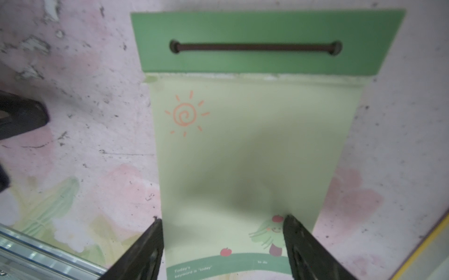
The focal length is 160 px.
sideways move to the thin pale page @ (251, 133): right: 0.013m
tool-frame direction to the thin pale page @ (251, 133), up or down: up
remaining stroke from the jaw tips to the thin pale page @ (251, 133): 0.006m
